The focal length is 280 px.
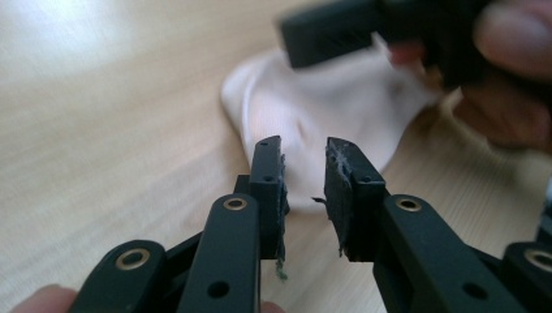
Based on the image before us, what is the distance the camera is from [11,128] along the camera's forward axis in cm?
9.9

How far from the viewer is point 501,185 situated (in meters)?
0.179

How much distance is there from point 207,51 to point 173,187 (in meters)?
0.079

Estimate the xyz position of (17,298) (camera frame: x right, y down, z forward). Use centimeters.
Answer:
(-7.2, 3.9, 7.9)

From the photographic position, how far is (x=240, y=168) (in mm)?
122

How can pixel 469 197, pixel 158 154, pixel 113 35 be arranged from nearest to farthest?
pixel 158 154 → pixel 113 35 → pixel 469 197

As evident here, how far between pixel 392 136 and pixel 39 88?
16.9 centimetres

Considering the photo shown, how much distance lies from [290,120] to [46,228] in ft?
0.344

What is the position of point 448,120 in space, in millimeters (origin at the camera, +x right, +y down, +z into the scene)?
(119, -25, 195)

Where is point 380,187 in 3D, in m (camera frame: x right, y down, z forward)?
(0.026, 0.008, 0.070)

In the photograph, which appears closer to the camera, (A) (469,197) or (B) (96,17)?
(B) (96,17)

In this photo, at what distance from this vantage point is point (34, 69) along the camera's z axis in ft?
0.368

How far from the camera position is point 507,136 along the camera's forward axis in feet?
0.500

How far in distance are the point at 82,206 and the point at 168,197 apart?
2.7cm

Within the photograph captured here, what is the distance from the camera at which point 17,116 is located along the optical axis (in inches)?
3.99

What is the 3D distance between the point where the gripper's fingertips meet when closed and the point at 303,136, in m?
0.033

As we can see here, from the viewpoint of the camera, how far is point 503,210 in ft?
0.549

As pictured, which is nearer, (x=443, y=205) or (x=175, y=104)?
(x=175, y=104)

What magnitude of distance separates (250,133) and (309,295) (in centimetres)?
7.0

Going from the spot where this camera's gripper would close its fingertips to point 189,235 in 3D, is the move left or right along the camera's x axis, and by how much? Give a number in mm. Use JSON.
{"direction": "left", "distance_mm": 41}

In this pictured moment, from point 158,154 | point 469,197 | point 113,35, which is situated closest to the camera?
point 158,154

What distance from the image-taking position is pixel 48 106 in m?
0.107

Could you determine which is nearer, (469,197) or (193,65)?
(193,65)

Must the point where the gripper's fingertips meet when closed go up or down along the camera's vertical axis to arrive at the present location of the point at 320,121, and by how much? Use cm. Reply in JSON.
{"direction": "up", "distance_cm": 2.6}

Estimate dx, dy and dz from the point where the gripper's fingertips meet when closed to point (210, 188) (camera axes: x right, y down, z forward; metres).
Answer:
(-0.036, 0.005, 0.000)

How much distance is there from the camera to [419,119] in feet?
0.602

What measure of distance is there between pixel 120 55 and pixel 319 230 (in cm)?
11.9
